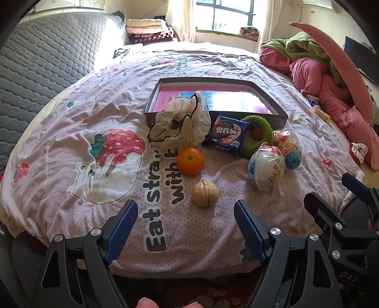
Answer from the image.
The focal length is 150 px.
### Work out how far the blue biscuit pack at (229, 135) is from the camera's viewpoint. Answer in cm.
21.6

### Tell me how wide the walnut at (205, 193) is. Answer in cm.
3.1

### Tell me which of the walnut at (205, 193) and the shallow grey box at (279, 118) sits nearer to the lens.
walnut

